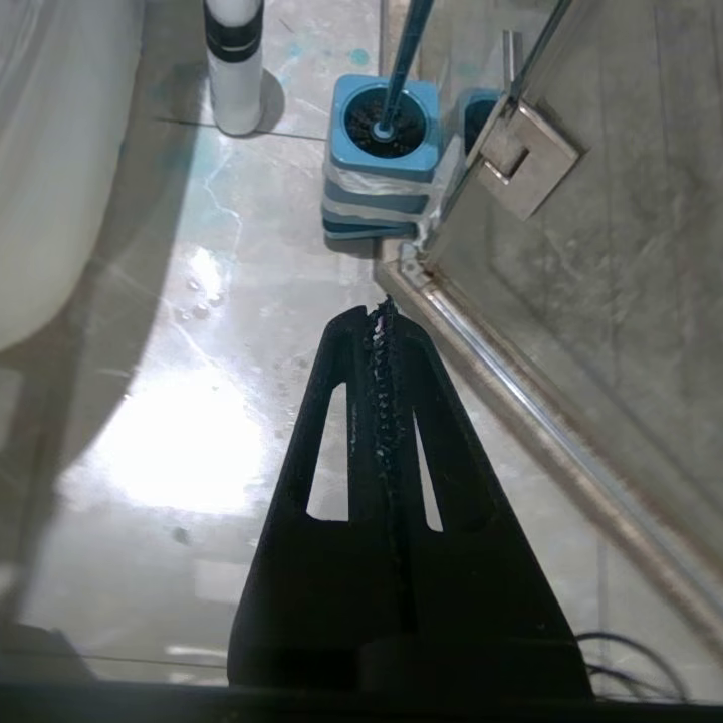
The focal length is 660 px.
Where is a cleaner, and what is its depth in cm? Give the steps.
Pixel: (233, 70)
Edge pixels: (208, 67), (262, 67)
Apparent size = 262 - 208 = 54 px
True size ≈ 5.6 cm
Depth = focal length × true size / apparent size = 660 × 5.6 / 54 = 68.4 cm
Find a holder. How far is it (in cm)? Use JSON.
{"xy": [381, 170], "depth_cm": 59.8}
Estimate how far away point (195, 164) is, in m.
0.76
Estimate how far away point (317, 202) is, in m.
0.76
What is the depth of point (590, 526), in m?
0.67
